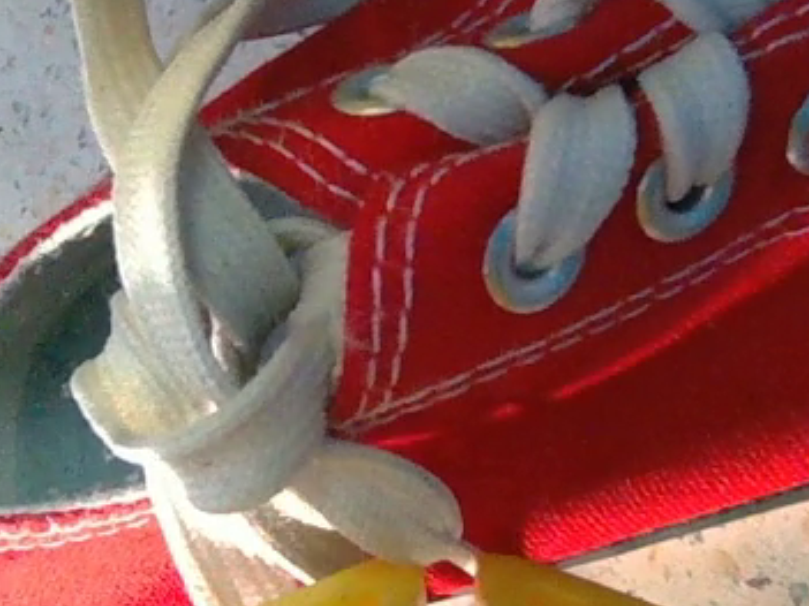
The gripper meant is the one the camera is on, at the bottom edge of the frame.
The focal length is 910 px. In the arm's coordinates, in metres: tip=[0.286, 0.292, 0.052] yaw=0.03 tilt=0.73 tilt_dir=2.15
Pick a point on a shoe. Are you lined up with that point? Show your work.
Shoe: pixel (803, 277)
Going straight down, the gripper lands at: (572, 540)
Error right in the picture ≈ 0.035 m
Error up in the picture ≈ 0.032 m
Picture right, in the arm's axes = (cos(yaw), sin(yaw)) = (cos(0.03), sin(0.03)) = (1.000, 0.030)
Picture up, in the arm's axes = (-sin(yaw), cos(yaw)) = (-0.030, 1.000)
Move = error right × picture right + error up × picture up = 0.035 × (1.000, 0.030) + 0.032 × (-0.030, 1.000) = (0.034, 0.033) m
Target = tip + move = (0.286, 0.292) + (0.034, 0.033) = (0.320, 0.325) m
Length of the move = √(0.034² + 0.033²) = 0.047 m
Lined up (within 0.02 m)? 0.047 ≥ 0.02, so no
